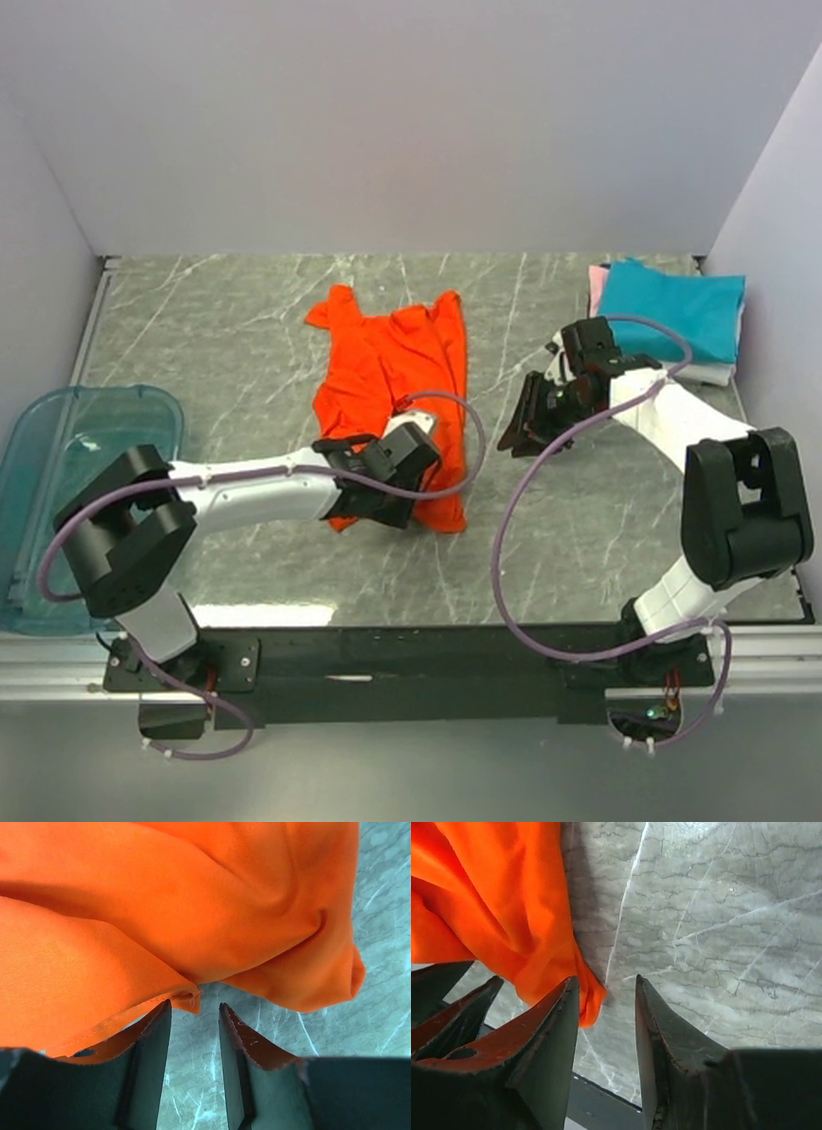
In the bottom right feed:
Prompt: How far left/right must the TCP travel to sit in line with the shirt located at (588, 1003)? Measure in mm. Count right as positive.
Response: -16

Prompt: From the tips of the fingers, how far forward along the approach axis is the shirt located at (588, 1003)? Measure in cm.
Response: 5.1

